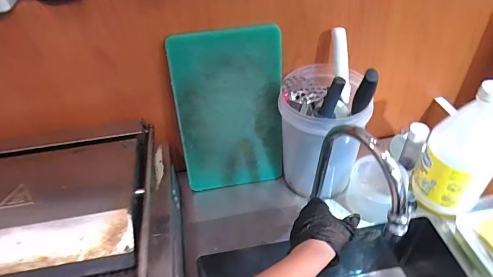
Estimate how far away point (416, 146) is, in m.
0.67
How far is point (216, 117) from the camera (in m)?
0.67
